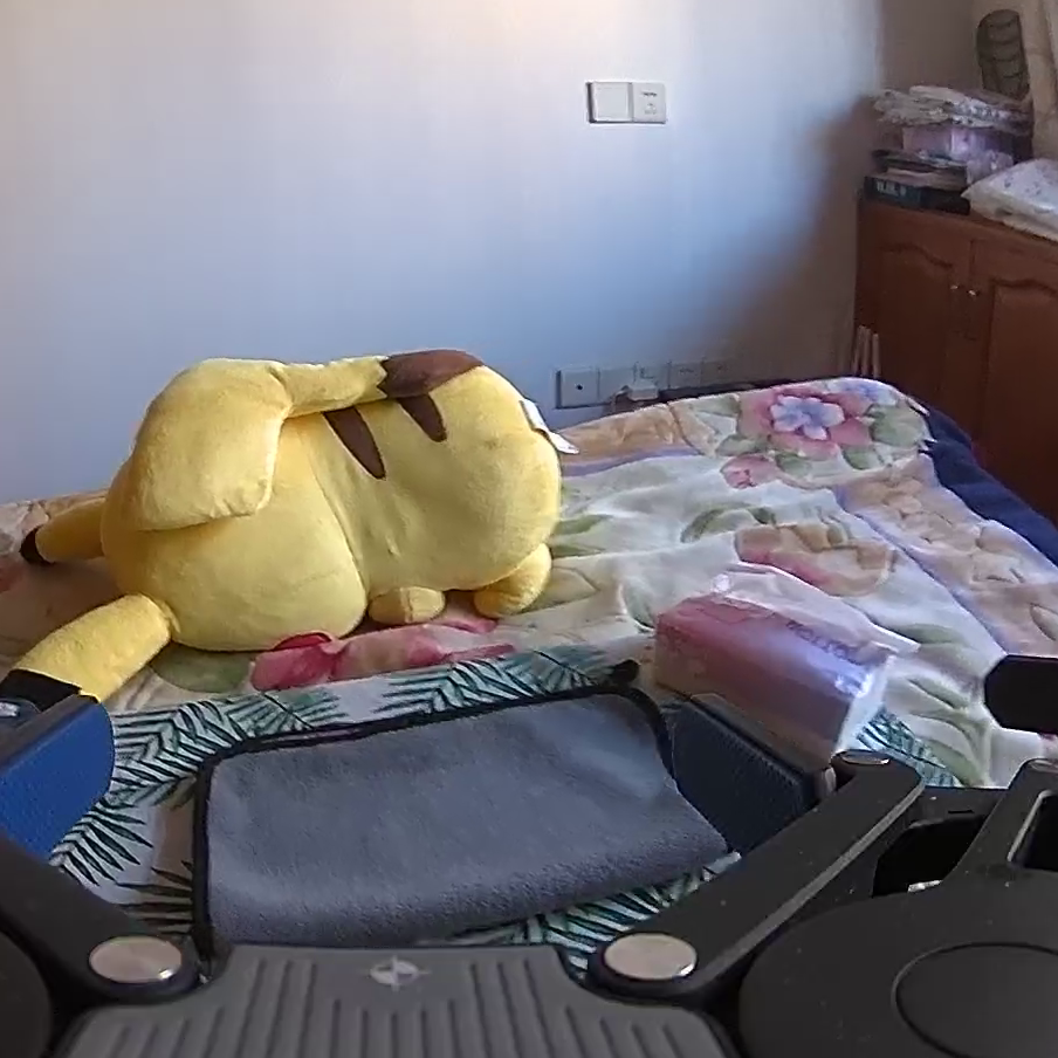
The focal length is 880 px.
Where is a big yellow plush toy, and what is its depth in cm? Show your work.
Position in the image: (276, 501)
Endpoints: (232, 359), (290, 635)
Apparent size = √((290 - 232)² + (635 - 359)²) = 282 px
Real size ≈ 22.6 cm
Depth = focal length · real size / apparent size = 880 · 22.6 / 282 = 70.5 cm
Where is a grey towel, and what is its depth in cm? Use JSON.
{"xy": [459, 824], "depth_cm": 47.4}
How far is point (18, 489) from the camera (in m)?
1.707
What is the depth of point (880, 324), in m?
1.719
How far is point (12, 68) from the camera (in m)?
1.368
